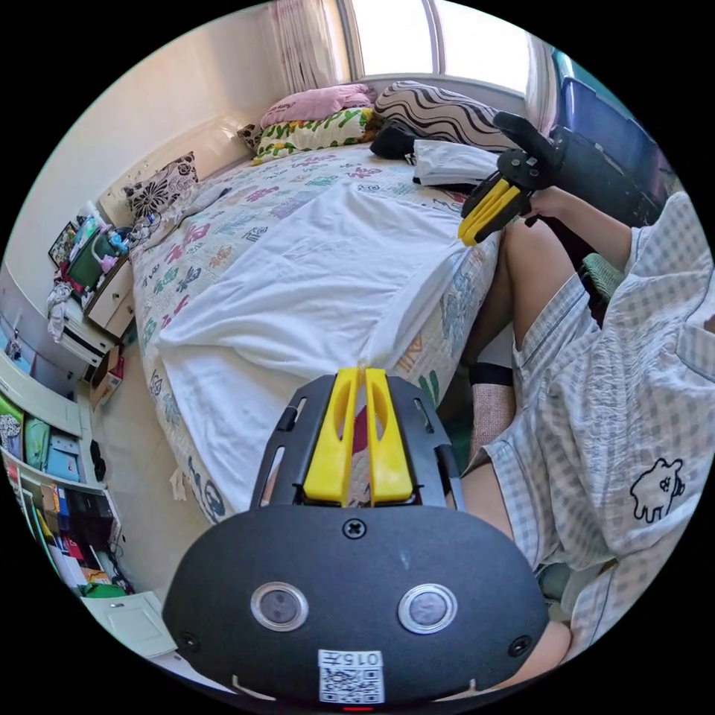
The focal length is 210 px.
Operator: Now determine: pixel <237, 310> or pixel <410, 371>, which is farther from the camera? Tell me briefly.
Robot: I'd go with pixel <237, 310>.
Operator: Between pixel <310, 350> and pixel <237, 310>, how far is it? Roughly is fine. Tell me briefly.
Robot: Just about 19 cm.
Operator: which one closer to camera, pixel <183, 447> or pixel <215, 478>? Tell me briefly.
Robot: Pixel <215, 478>, it seems.
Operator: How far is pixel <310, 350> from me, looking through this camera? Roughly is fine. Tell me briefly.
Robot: I'd say 27 cm.
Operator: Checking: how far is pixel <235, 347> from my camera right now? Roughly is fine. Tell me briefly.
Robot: I'd say 28 cm.
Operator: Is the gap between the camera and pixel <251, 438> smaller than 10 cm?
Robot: No
